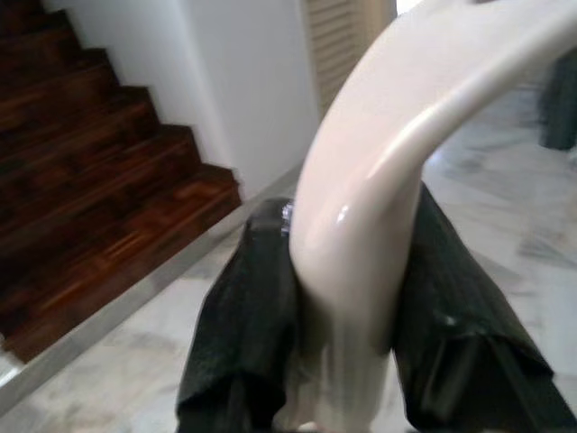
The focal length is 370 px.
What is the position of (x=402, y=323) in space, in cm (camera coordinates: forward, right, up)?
(6.5, 2.0, -2.0)

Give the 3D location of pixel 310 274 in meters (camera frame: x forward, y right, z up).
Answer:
(0.061, 0.003, -0.011)

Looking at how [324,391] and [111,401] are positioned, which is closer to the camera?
[324,391]

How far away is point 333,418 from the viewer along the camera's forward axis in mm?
85

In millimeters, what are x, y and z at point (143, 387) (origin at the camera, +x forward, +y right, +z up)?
(934, -381, -458)

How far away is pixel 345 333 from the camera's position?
67 millimetres

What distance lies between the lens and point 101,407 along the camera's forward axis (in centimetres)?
91.5

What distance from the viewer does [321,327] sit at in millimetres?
66

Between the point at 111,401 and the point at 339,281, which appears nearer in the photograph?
the point at 339,281

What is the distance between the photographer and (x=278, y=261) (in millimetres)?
64

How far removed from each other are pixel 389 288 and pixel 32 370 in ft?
4.016

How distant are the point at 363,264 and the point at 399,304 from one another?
0.046 ft

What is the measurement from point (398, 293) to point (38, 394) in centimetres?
124.5

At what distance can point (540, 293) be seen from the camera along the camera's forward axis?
36.73 inches

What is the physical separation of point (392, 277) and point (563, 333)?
1044 mm

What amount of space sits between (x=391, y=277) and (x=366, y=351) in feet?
0.063

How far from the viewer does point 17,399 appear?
0.960 metres

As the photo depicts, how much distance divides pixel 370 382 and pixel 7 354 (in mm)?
1173

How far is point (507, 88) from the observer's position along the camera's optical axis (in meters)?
0.069

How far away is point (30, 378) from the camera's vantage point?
38.15 inches
